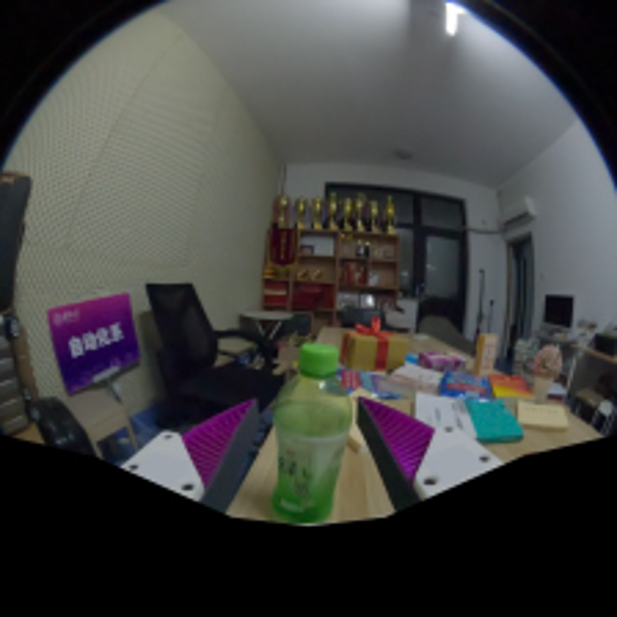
how much deeper in the frame is the spot at pixel column 141, row 196 than the spot at pixel column 301, row 398
No need to be exact. Reply in plain English.
I'd say 0.9m.
Is the camera more than 0.6m away from the spot at pixel column 232, row 331?
yes
From where this photo was taken, how far away is the spot at pixel column 475, row 227? No need to be exact. Reply in plain English.
3.1m.
the spot at pixel column 444, row 147 further than 4.4m from cam
no
